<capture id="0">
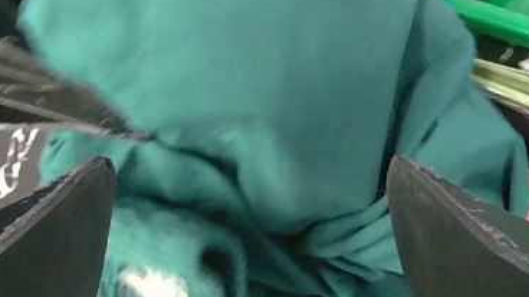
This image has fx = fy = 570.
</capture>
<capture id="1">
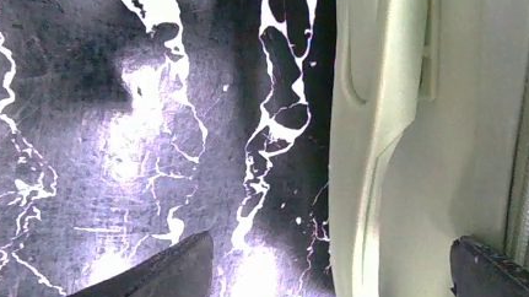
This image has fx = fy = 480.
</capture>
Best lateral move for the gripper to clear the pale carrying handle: left.
